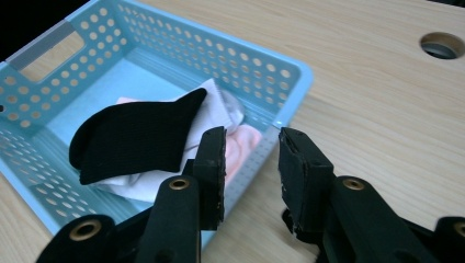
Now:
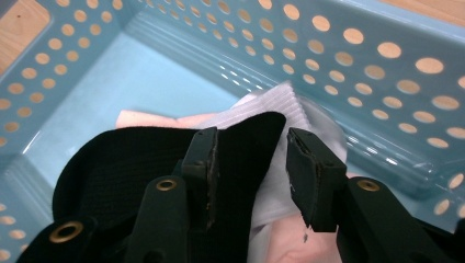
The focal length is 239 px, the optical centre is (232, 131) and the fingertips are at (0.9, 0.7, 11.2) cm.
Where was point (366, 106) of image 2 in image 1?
[252, 92]
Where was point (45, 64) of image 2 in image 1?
[75, 70]
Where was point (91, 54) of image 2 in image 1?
[102, 68]
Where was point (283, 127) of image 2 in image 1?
[206, 98]
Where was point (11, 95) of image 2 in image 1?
[51, 86]
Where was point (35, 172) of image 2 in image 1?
[55, 137]
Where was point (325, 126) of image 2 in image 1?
[232, 102]
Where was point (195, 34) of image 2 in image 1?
[169, 60]
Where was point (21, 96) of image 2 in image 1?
[56, 88]
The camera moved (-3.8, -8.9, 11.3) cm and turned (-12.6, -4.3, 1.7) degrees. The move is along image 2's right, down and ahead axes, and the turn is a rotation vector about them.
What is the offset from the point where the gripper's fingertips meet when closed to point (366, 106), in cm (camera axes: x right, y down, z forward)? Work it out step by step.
Same point in image 1: (252, 92)
Lens distortion: small
Without the rotation = (252, 92) rotated by (12.6, 4.3, -1.7) degrees = (270, 33)
Shift in x = 270 - 366 = -96 px
Pixels from centre = 270 - 232 = 38 px
Depth = (focal length * move right - pixels from centre * move ahead) / shift = (239 * (-3.8) - 38 * 11.3) / (-96) = (-908.2 - 429.4) / (-96) = -1337.6 / (-96) = 13.9 cm
Right of the camera = (x - centre x) * depth / focal length = (366 - 232) * 13.9 / 239 = 7.8 cm
Down from the camera = (y - centre y) * depth / focal length = (106 - 131) * 13.9 / 239 = -1.5 cm
From the fingertips = (right, down, depth) - fingertips = (7.8, -1.5, 13.9) - (0.9, 0.7, 11.2) = (6.9, -2.2, 2.7) cm
Is that point where the fingertips would close? no
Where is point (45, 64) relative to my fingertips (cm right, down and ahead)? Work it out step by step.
Same point in image 1: (75, 70)
Lens distortion: small
Without the rotation = (75, 70) rotated by (12.6, 4.3, -1.7) degrees = (86, 19)
Shift in y = 19 - 64 = -45 px
Pixels from centre = 19 - 131 = -112 px
Depth = (focal length * move down - pixels from centre * move ahead) / shift = (239 * (-8.9) - (-112) * 11.3) / (-45) = (-2127.1 - (-1265.6)) / (-45) = -861.5 / (-45) = 19.1 cm
Right of the camera ~ -15.1 cm
Down from the camera ~ -5.4 cm
From the fingertips = (right, down, depth) - fingertips = (-15.1, -5.4, 19.1) - (0.9, 0.7, 11.2) = (-16.0, -6.1, 7.9) cm
Is that point where the fingertips would close? no
